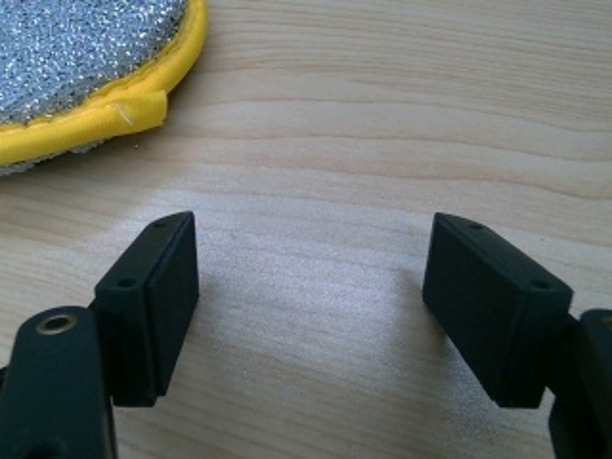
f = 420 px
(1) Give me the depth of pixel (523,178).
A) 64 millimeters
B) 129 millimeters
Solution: B
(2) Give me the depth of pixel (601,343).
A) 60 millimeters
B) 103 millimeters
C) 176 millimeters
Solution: A
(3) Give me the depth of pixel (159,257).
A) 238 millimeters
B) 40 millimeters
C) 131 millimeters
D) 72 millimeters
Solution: D
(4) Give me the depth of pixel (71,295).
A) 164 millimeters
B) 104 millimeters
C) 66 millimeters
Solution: B
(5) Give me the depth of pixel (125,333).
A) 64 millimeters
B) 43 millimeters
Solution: A
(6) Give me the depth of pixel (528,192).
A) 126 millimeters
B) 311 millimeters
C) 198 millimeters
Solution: A
